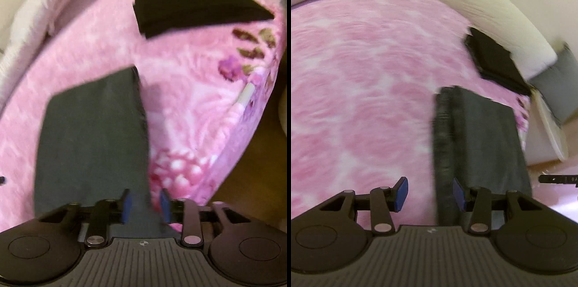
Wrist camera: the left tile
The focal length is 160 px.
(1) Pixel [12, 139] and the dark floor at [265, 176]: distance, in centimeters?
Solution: approximately 109.2 cm
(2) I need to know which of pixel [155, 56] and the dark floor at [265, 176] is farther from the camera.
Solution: the dark floor at [265, 176]
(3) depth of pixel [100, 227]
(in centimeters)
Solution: approximately 6.4 cm
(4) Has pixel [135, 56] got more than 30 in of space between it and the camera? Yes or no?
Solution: no
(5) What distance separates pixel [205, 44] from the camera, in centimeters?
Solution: approximately 28.0 cm
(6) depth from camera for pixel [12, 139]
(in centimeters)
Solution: approximately 44.0 cm
